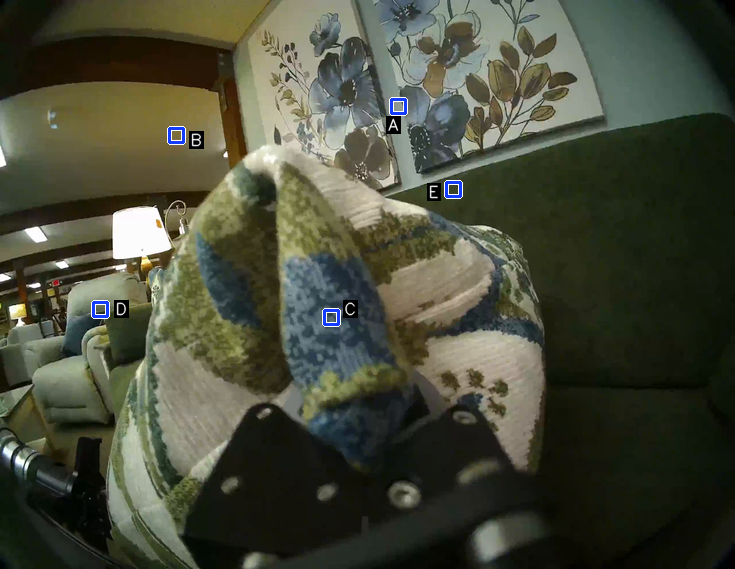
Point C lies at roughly 7.8 cm from the camera.
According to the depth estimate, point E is 59.5 cm from the camera.
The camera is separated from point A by 101.4 cm.
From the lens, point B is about 261.0 cm away.
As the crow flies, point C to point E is 59.6 cm.
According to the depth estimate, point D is 201.0 cm from the camera.
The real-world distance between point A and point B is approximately 277.3 cm.
